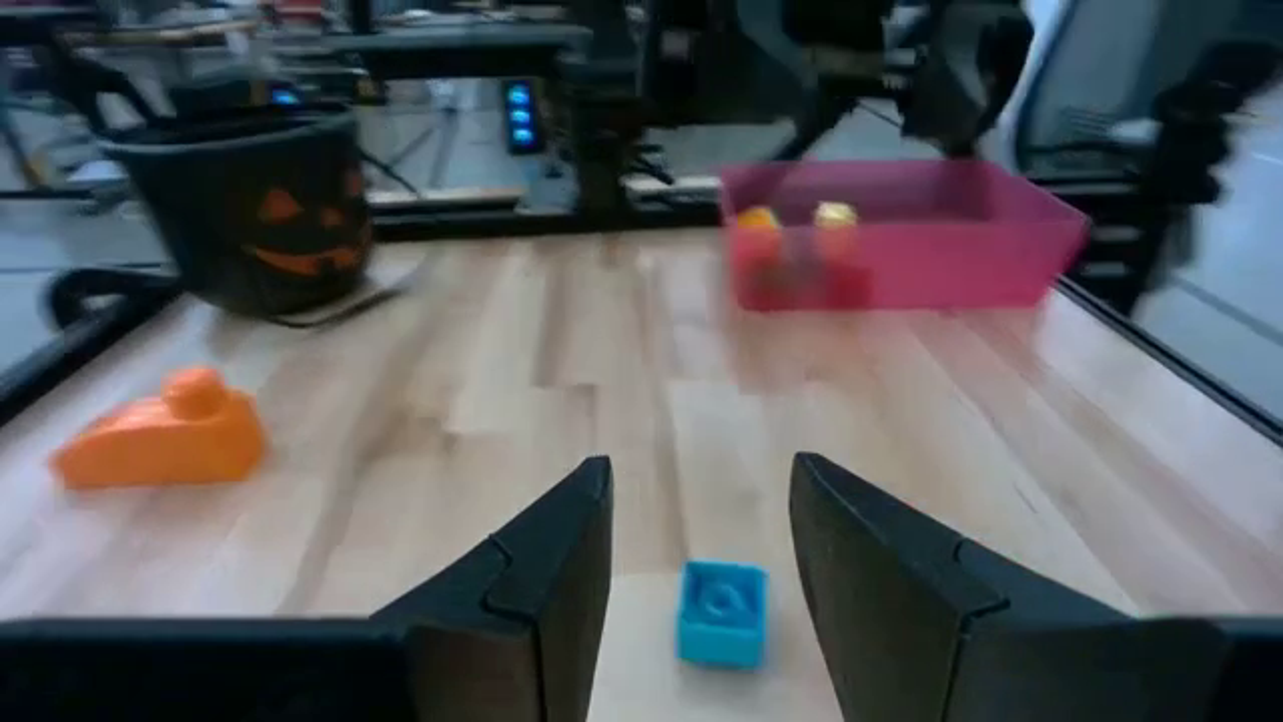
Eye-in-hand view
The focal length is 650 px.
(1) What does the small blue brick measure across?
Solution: ~3.2 cm
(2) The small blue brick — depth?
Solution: ~24.6 cm
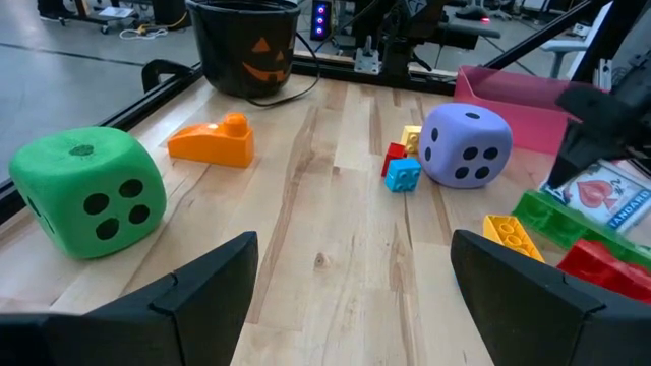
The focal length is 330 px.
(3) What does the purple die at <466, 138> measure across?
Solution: ~10.2 cm
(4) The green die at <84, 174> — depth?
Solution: ~22.6 cm
